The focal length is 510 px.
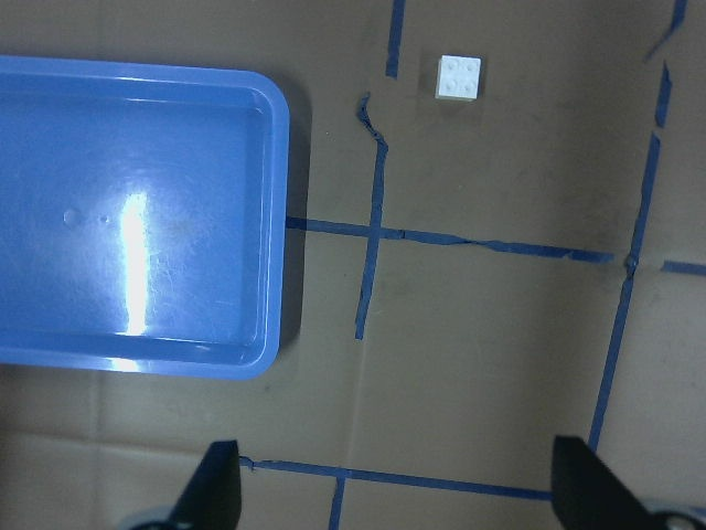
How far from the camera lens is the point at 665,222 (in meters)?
0.46

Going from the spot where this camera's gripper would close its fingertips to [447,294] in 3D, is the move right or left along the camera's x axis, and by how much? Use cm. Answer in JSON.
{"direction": "right", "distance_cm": 7.0}

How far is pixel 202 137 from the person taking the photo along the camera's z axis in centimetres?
45.0

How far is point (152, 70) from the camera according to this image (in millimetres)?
412

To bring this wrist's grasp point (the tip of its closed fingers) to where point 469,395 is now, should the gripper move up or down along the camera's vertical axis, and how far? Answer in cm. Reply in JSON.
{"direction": "down", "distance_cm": 6.9}

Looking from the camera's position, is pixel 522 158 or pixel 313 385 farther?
pixel 313 385

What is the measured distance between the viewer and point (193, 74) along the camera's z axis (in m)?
0.41

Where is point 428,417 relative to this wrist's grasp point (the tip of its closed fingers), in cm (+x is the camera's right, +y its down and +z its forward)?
(5.6, 9.1, 33.3)

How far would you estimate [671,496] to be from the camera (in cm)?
50.6

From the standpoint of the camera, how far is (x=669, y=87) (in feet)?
1.45

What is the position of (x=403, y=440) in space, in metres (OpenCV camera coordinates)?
(0.042, 0.174, 0.497)

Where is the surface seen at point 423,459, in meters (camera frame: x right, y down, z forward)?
(0.062, 0.195, 0.500)

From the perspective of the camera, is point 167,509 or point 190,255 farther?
point 167,509

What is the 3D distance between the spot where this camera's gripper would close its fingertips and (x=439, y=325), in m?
0.32

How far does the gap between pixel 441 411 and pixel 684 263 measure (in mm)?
263

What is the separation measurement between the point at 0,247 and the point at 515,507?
552 mm

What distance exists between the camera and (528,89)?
1.450 ft

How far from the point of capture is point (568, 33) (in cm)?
43.4

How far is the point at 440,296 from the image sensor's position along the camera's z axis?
0.47 meters

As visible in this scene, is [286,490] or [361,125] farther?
[286,490]

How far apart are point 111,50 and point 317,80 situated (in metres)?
0.18

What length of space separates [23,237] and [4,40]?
6.79 inches

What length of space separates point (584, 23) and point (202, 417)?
0.50m

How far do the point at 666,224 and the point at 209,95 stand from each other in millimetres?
420

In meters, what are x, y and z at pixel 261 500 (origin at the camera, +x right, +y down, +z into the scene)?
(-0.098, 0.239, 0.509)
